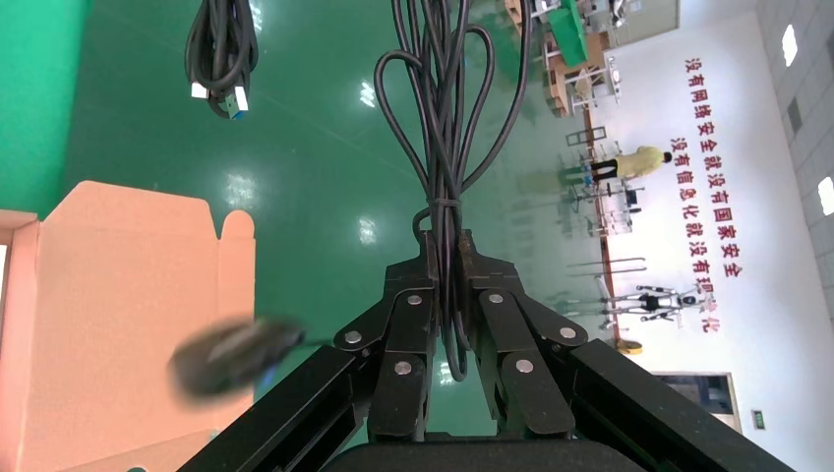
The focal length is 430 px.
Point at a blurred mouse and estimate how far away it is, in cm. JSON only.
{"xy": [231, 354], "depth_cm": 53.8}
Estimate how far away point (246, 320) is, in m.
0.563
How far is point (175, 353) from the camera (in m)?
0.480
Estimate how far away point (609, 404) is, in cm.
8.7
